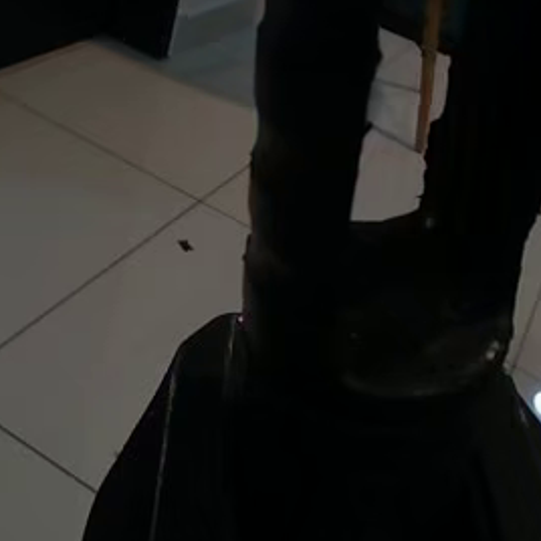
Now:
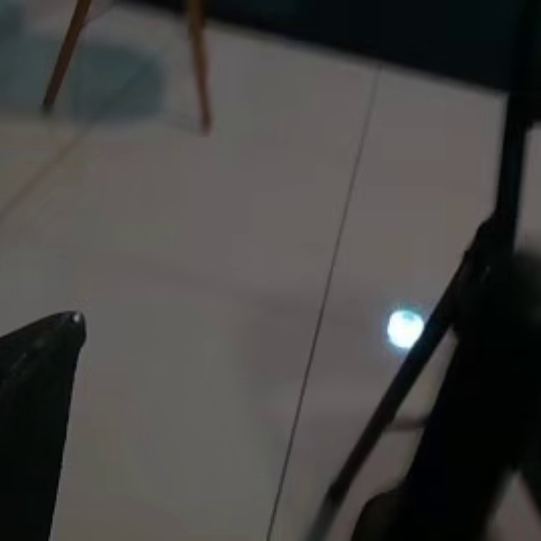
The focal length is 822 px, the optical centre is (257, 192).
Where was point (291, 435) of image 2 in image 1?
hidden
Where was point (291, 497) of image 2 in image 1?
out of view
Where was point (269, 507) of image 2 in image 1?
out of view
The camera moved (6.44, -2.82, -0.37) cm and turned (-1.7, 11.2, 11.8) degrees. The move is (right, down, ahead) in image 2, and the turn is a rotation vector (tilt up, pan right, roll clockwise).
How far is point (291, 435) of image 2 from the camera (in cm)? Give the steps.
In image 1: hidden, so can't triangulate
Estimated depth ≈ 94.1 cm
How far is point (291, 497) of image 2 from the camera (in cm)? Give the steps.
In image 1: out of view, so can't triangulate
Estimated depth ≈ 88.4 cm
